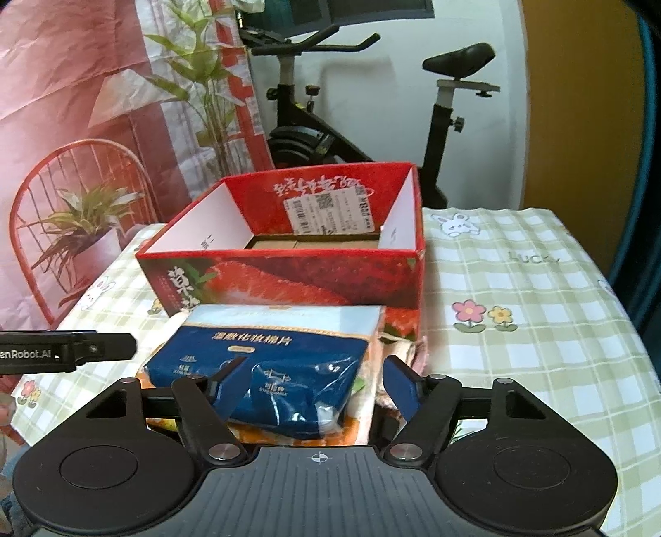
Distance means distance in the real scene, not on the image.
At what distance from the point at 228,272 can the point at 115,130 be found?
2.064 ft

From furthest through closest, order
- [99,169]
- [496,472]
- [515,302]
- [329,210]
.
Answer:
[99,169]
[329,210]
[515,302]
[496,472]

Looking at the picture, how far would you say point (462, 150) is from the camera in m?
1.093

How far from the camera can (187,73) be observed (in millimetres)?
690

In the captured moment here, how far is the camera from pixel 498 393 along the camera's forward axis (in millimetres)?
76

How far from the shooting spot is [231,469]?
0.167ft

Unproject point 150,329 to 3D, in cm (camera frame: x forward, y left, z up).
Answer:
(40.6, 24.4, -6.0)

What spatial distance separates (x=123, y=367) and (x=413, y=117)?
4.249 ft

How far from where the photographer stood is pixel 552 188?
521 mm

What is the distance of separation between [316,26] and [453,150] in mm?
878

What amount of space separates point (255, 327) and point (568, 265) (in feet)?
1.466

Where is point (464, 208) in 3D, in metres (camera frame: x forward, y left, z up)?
(1.250, -0.661, 0.362)

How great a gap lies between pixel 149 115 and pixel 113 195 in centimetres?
23.7

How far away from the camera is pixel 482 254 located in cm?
41.2

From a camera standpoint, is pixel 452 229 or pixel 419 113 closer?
pixel 452 229

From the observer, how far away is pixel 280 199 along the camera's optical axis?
0.470 meters

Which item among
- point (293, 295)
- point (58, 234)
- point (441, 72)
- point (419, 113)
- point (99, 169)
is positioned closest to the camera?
point (293, 295)

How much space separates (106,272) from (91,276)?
0.288ft

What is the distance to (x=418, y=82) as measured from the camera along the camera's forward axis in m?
0.997

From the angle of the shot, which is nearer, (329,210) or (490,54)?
(329,210)

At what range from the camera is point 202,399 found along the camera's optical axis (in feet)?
0.257

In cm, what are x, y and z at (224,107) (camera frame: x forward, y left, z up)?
(85.3, 30.4, 59.1)
